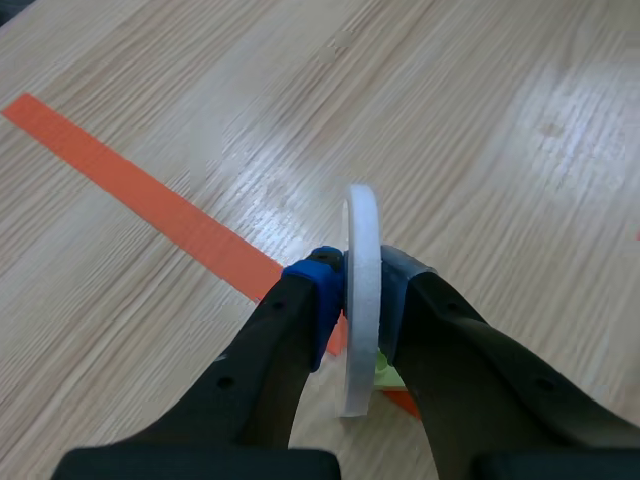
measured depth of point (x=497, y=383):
6.7 cm.
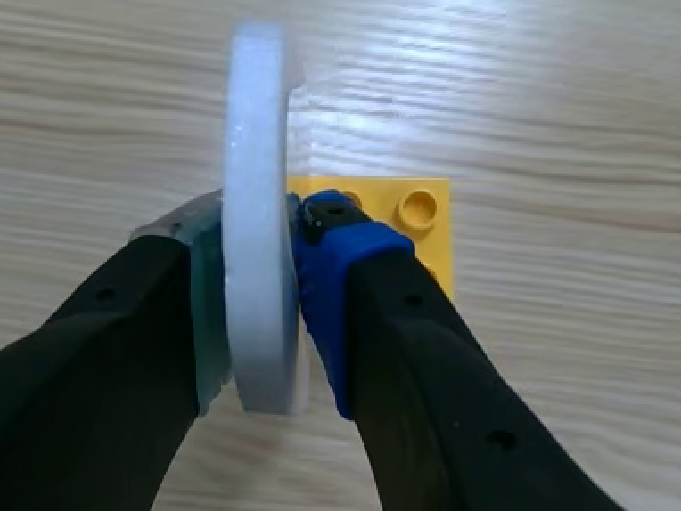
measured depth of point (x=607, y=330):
21.1 cm.
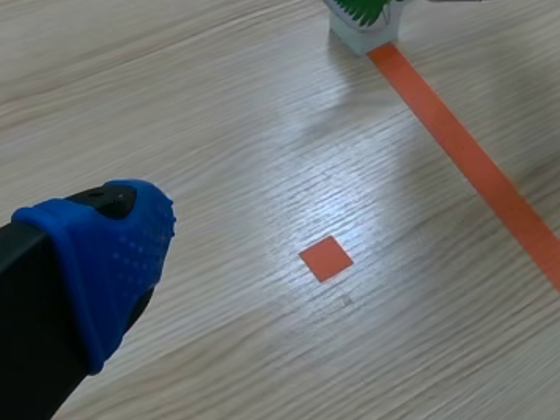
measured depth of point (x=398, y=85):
34.7 cm.
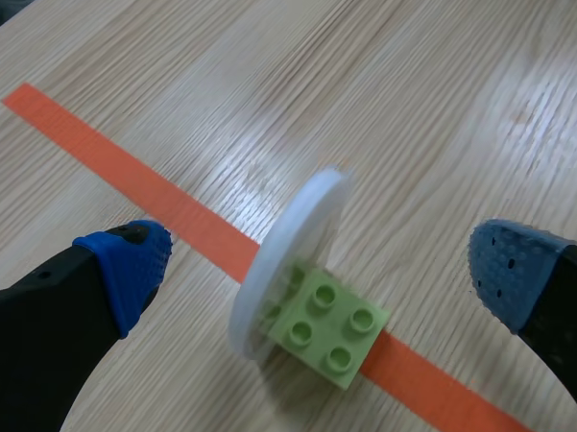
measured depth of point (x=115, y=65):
23.1 cm.
